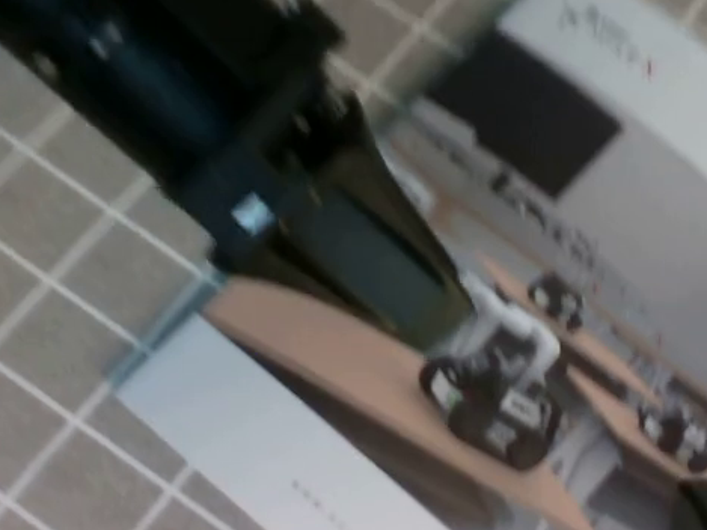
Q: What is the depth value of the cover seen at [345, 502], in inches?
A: 13.4 in
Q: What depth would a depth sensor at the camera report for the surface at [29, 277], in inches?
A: 14.8 in
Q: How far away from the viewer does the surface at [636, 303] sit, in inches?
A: 15.1 in
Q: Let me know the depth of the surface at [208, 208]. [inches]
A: 8.3 in
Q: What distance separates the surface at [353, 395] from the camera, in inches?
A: 13.8 in
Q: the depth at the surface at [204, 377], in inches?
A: 13.9 in
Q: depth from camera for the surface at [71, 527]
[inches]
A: 13.7 in
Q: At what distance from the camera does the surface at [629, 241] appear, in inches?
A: 15.3 in
